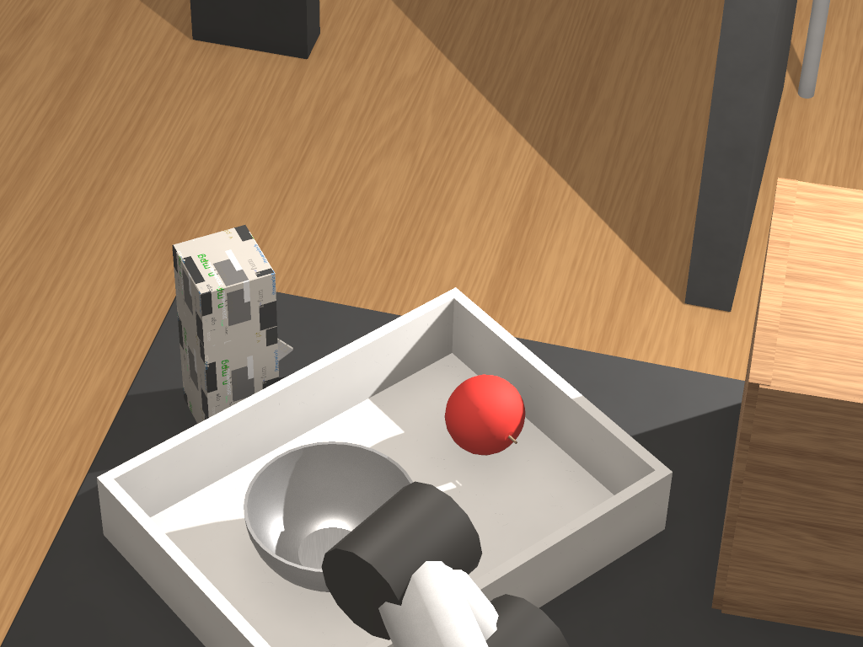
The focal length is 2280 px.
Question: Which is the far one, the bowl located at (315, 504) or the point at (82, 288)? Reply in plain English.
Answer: Given the bowl located at (315, 504) and the point at (82, 288), the farther one from the lens is the point at (82, 288).

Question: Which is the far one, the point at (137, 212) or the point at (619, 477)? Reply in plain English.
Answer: Given the point at (137, 212) and the point at (619, 477), the farther one from the lens is the point at (137, 212).

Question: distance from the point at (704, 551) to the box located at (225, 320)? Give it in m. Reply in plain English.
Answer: The 3D distance between the point at (704, 551) and the box located at (225, 320) comes to 0.47 meters.

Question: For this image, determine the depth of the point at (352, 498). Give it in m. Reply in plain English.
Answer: Relative to the camera, the point at (352, 498) sits at a depth of 2.03 meters.

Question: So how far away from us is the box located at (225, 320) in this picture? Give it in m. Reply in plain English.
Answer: The camera is separated from the box located at (225, 320) by 2.00 meters.

